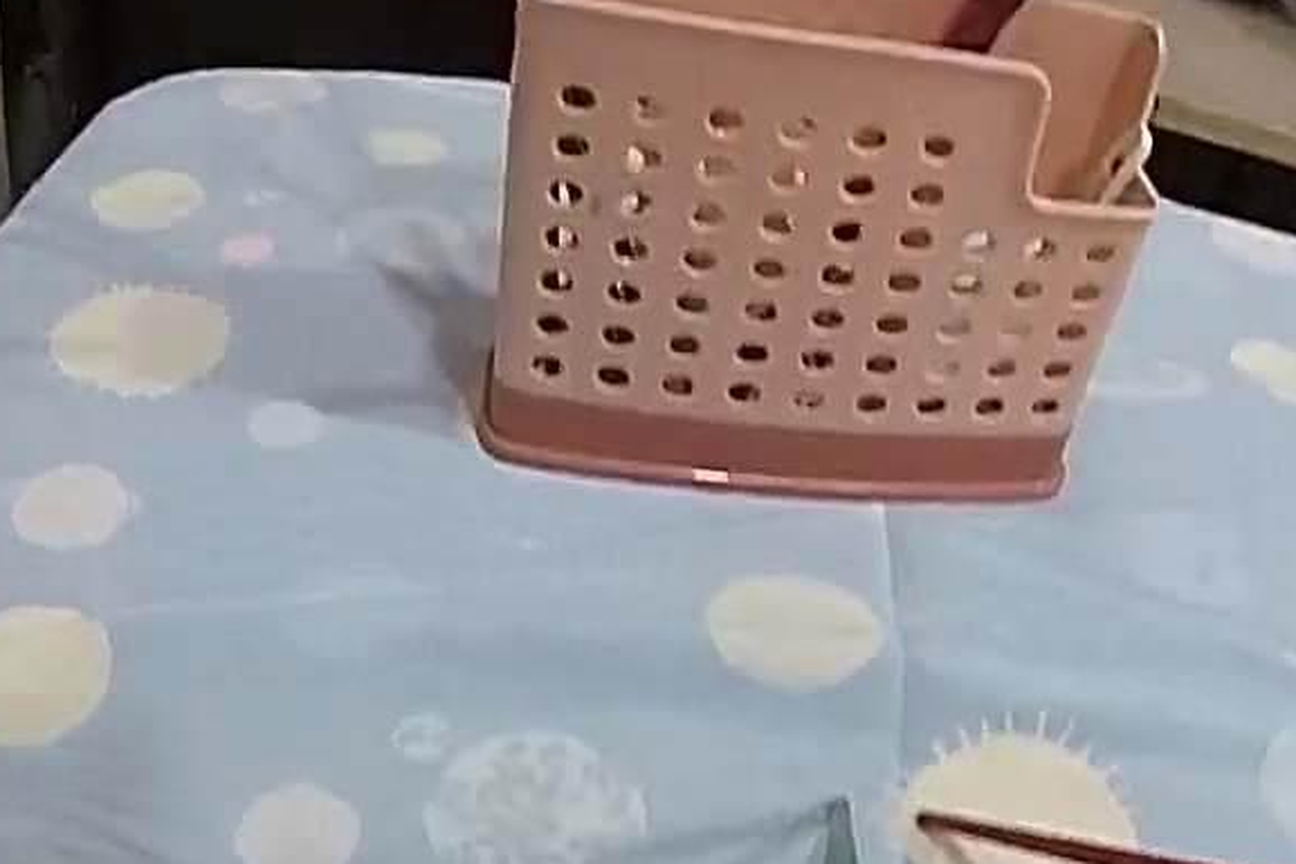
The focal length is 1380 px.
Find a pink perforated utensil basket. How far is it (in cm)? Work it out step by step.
Position in the image: (829, 252)
Opposite edges: (506, 195), (1134, 257)
Size in pixels = sqrt((1134 - 506)^2 + (257 - 195)^2) = 631 px
True size ≈ 17.7 cm
Depth = focal length * true size / size in pixels = 1380 * 17.7 / 631 = 38.7 cm
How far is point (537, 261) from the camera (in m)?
0.363
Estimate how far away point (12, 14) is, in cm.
63.3
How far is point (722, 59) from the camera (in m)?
0.322
